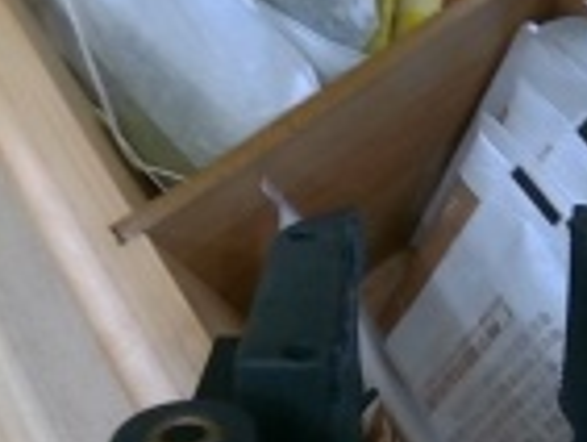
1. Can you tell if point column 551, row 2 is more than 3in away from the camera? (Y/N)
Y
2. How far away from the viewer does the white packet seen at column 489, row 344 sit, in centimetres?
approx. 13.1cm
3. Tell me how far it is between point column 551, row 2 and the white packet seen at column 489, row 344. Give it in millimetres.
approx. 50mm
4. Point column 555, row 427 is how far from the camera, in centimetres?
approx. 12.4cm
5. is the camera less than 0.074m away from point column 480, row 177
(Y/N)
N
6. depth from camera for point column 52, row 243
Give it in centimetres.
approx. 12.2cm
